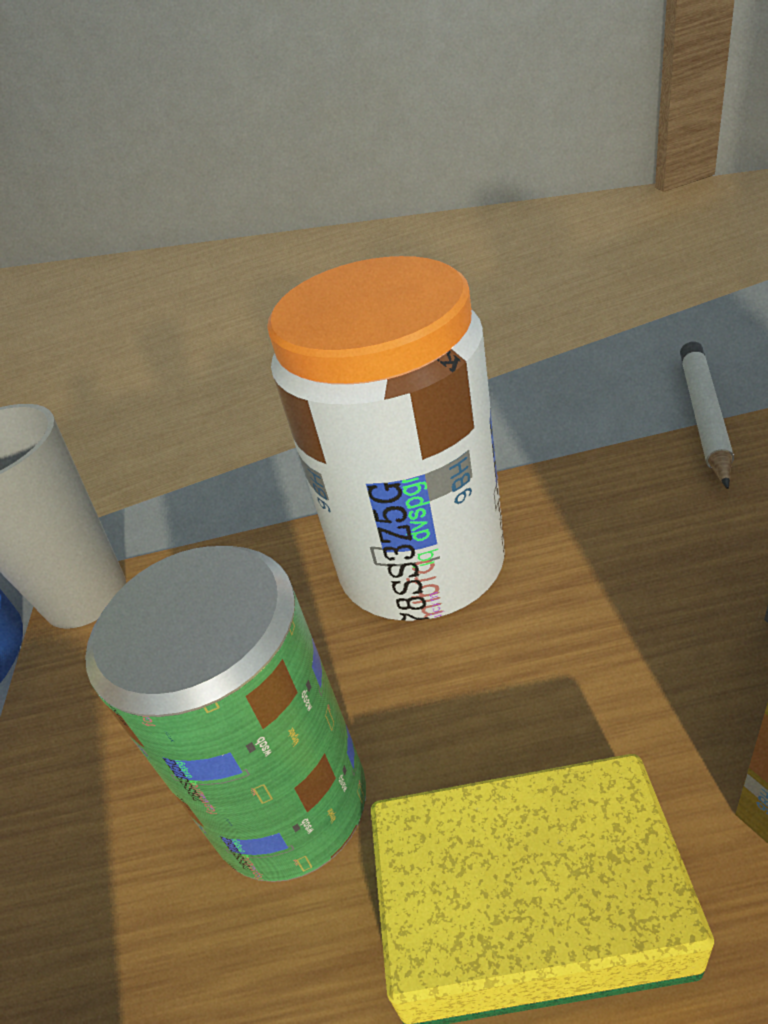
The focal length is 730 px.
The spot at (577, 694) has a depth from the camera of 32 cm.
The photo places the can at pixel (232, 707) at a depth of 21 cm.
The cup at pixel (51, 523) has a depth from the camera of 36 cm.
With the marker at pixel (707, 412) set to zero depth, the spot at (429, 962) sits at -20 cm.
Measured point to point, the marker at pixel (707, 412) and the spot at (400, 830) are 30 cm apart.
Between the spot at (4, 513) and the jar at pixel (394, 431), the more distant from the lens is the spot at (4, 513).
